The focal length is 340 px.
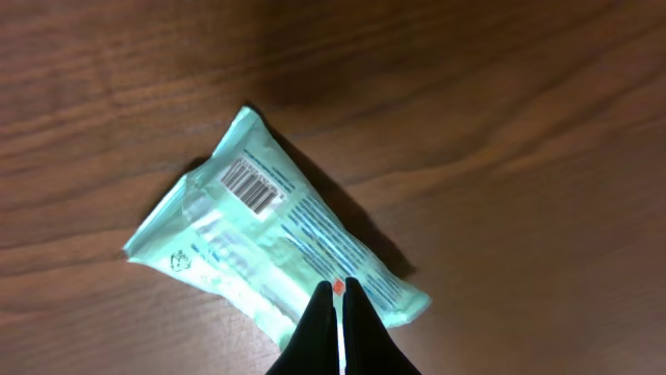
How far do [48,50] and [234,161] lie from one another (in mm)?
96

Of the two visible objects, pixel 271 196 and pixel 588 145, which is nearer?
pixel 271 196

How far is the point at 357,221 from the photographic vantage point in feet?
0.573

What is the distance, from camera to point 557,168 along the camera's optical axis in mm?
180

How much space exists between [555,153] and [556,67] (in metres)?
0.044

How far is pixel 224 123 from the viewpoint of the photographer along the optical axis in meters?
0.158

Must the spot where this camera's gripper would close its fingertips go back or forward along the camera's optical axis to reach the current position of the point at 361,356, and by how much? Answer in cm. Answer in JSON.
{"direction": "back", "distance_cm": 3.8}

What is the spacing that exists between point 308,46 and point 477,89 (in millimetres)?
85

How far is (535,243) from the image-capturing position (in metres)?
0.187

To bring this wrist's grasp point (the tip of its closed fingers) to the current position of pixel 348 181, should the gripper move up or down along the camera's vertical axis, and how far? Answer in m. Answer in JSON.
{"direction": "up", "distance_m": 0.037}

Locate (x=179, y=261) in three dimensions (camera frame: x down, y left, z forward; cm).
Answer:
(3.4, 6.7, 15.1)

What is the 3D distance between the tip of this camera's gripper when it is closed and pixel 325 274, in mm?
53

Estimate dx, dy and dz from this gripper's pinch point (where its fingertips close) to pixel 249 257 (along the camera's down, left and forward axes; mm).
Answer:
(-4, 35, 53)

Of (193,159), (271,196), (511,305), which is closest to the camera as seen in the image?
(271,196)

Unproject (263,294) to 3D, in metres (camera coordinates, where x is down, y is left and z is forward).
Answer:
(0.049, 0.030, 0.154)

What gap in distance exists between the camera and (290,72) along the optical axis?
15.7cm

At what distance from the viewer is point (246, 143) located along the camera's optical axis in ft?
0.478

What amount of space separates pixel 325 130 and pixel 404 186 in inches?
1.95

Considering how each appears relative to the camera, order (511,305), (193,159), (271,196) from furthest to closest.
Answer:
(511,305), (193,159), (271,196)

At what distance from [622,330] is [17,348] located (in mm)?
339

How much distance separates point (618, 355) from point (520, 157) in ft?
0.481

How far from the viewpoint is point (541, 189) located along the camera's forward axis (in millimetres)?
181

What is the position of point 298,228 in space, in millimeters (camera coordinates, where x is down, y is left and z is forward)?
(18, 13, 143)

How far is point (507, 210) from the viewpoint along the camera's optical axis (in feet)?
0.596

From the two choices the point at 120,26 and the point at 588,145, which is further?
the point at 588,145

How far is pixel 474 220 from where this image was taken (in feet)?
0.593

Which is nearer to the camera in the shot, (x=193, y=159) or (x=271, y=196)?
(x=271, y=196)
